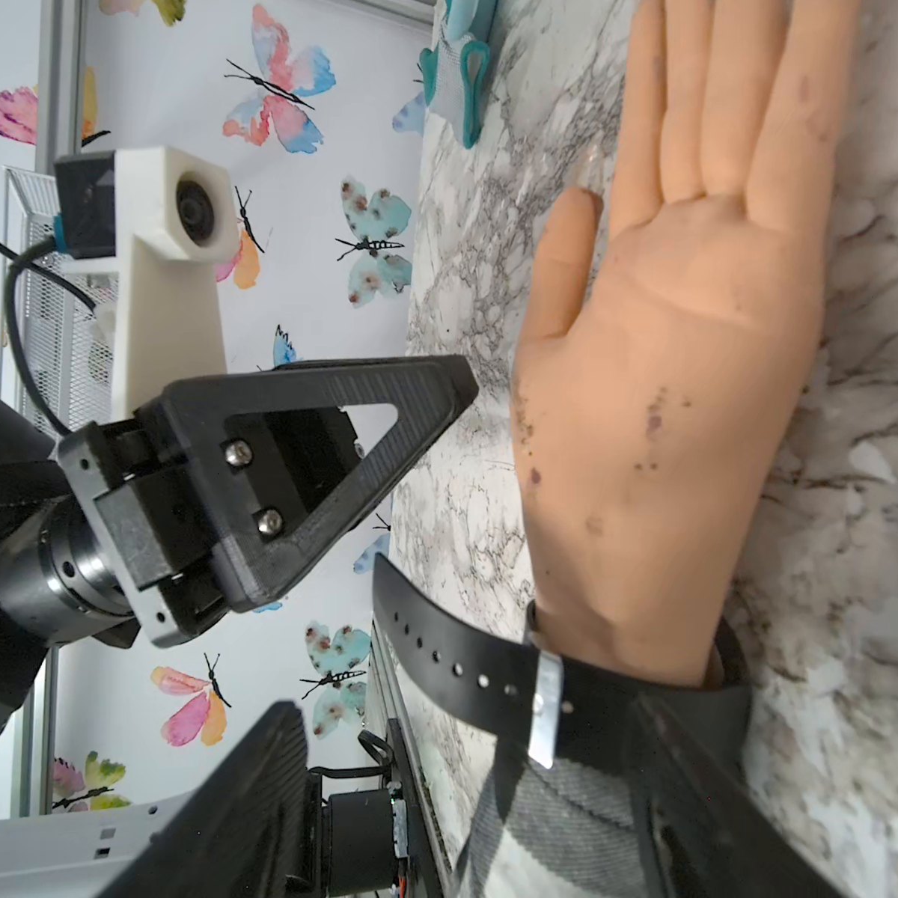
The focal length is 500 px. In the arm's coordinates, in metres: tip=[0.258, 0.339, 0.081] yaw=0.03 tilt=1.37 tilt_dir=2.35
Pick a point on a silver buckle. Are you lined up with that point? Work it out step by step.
Silver buckle: at (544, 703)
Spot straight below the gripper: (601, 726)
Error right in the picture ≈ -0.006 m
Error up in the picture ≈ 0.003 m
Picture right, in the arm's axes = (cos(yaw), sin(yaw)) = (cos(0.03), sin(0.03)) = (1.000, 0.030)
Picture up, in the arm's axes = (-sin(yaw), cos(yaw)) = (-0.030, 1.000)
Move = error right × picture right + error up × picture up = -0.006 × (1.000, 0.030) + 0.003 × (-0.030, 1.000) = (-0.006, 0.003) m
New position = tip + move = (0.258, 0.339) + (-0.006, 0.003) = (0.252, 0.342) m
Length of the move = √((-0.006)² + 0.003²) = 0.007 m
Lined up (within 0.02 m)? 0.007 < 0.02, so yes
